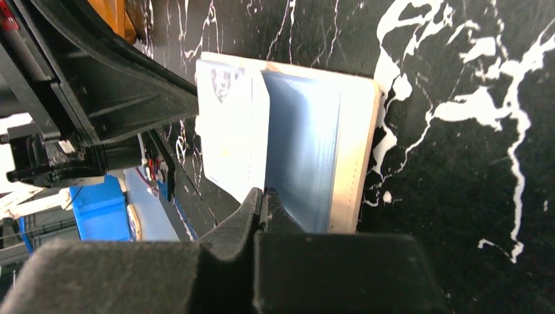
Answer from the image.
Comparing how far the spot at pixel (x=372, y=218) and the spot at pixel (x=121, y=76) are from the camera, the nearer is the spot at pixel (x=372, y=218).
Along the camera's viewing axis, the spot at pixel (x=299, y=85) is 0.130m out.
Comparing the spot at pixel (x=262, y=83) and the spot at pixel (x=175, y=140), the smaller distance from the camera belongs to the spot at pixel (x=262, y=83).
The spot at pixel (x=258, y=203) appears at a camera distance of 0.116m.
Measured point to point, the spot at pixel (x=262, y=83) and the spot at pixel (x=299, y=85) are 0.023m apart.
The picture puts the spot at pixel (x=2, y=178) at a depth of 0.312m.
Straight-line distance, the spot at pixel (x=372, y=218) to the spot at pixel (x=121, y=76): 0.183m.
